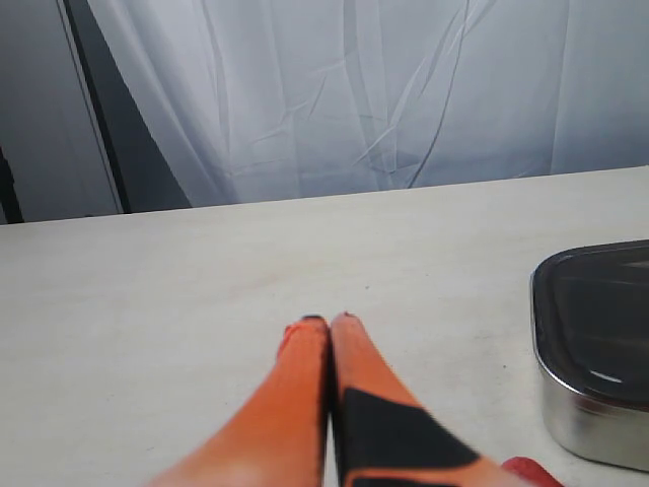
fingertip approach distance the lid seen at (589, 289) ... 8.9 inches.
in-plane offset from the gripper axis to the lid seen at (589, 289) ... Right: 7.6 inches, down: 4.1 inches.
